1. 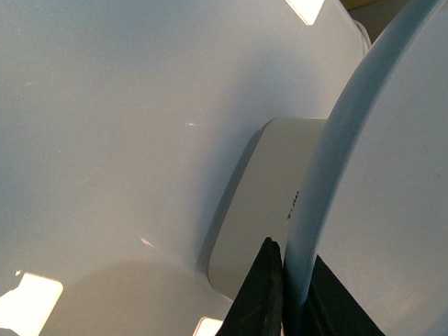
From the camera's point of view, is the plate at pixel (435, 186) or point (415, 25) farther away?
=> plate at pixel (435, 186)
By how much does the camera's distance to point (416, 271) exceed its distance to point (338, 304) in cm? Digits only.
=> 8.2
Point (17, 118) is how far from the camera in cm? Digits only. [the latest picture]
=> 33.2
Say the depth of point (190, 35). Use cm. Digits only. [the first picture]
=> 43.1
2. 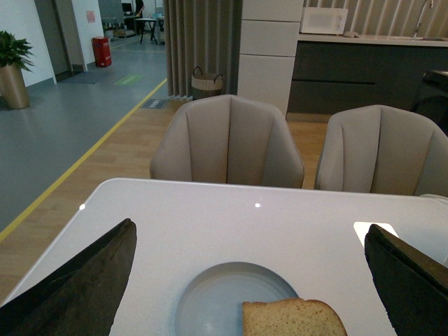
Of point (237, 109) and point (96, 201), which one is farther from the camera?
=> point (237, 109)
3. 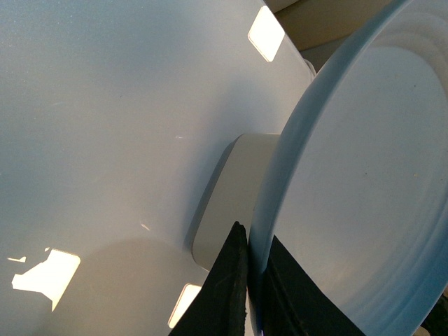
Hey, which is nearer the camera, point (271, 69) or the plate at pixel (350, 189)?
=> plate at pixel (350, 189)
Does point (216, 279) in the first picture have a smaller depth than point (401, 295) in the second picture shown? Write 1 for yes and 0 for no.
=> 0
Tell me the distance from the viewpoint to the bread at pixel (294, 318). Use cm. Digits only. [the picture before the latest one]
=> 39.2
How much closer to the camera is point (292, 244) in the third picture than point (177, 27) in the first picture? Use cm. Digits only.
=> 29.3
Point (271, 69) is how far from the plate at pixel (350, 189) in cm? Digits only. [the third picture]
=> 46.6
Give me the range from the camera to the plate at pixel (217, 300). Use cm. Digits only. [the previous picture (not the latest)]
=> 45.5
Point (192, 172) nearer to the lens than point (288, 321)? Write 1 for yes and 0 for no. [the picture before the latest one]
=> 0
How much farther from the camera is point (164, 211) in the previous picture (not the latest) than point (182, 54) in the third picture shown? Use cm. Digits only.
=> 25.0
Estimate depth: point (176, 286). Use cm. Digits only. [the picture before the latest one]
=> 48.1
